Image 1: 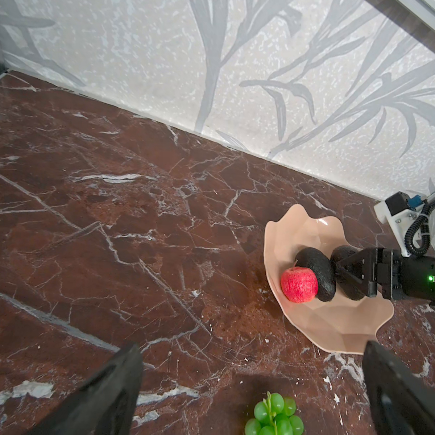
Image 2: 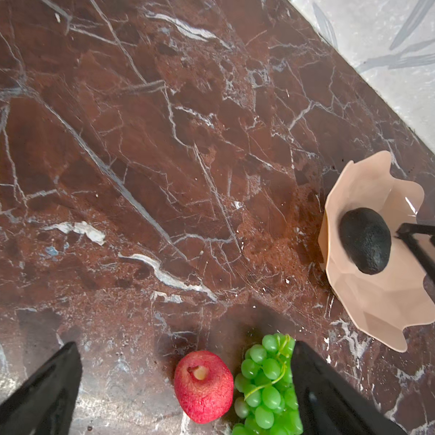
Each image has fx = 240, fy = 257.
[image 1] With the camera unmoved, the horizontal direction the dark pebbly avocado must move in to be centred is left.
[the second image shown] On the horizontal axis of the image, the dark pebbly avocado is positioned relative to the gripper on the right.
